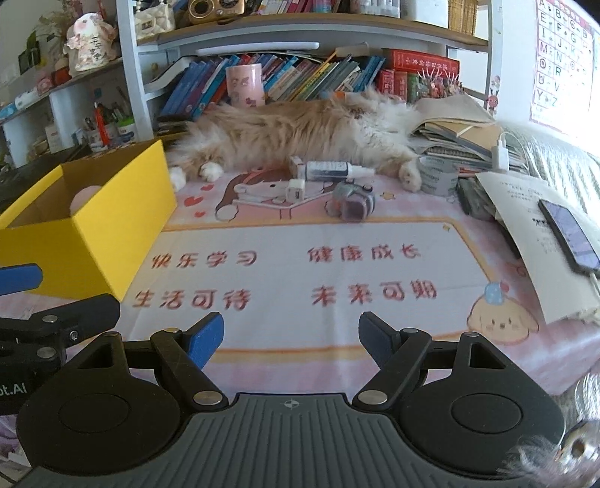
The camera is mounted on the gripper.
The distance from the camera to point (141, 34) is 18.7 inches.
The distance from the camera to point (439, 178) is 16.0 inches.
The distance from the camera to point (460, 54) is 25.2 inches.
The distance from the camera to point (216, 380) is 8.2 inches.
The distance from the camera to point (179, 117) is 26.7 inches.
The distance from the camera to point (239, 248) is 13.4 inches.
